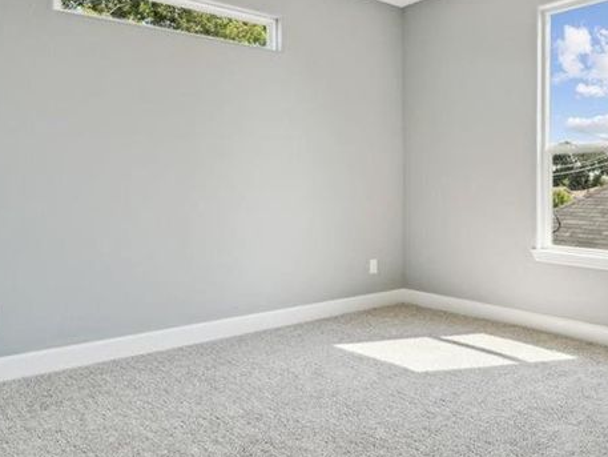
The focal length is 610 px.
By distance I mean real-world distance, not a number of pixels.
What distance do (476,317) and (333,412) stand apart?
1.98m

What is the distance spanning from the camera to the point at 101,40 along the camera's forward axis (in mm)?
3621

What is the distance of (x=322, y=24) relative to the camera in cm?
450

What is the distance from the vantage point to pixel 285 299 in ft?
14.6

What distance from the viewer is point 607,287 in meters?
3.50

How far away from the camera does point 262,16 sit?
4247 mm

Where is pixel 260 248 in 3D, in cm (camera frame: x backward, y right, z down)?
(-430, -28, 13)

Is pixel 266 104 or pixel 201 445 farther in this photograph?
pixel 266 104

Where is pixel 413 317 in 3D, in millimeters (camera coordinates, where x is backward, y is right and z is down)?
(-4500, 817, 653)

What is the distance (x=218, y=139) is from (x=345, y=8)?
4.94 ft

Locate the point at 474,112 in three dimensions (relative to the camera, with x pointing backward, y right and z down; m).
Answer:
(-4.33, 1.26, -0.86)

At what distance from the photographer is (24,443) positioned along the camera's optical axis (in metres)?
2.66

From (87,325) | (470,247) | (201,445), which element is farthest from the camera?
(470,247)

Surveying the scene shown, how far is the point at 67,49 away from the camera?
3.53 meters

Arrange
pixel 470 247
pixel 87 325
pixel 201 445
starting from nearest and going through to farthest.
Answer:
pixel 201 445 < pixel 87 325 < pixel 470 247

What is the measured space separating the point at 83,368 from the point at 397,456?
1999 mm

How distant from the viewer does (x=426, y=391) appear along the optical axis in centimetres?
297

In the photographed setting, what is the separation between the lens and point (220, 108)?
13.3ft

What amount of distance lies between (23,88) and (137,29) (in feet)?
2.33

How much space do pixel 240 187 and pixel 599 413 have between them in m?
2.60

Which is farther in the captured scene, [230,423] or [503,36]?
[503,36]

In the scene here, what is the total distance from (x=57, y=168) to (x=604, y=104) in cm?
321

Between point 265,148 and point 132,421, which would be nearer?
point 132,421
